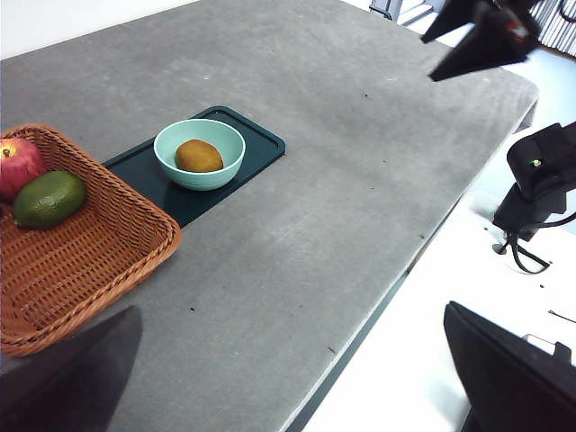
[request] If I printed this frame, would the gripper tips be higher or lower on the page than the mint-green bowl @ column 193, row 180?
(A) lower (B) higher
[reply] (A)
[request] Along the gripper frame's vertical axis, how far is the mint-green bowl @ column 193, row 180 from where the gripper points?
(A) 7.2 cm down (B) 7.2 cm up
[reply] (A)
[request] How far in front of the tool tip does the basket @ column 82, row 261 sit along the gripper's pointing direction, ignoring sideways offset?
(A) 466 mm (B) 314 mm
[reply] (B)
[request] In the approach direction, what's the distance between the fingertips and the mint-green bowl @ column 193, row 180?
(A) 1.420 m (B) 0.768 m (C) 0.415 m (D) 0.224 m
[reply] (C)
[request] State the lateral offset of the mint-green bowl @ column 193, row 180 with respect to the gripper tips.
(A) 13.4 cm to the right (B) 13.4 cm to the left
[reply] (B)
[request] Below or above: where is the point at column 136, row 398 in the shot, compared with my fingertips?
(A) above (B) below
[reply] (B)
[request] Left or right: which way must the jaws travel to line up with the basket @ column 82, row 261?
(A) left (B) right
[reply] (A)
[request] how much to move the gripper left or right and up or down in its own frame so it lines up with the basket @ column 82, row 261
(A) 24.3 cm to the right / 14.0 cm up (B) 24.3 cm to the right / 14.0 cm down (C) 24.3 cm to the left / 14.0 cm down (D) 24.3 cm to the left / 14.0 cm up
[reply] (C)
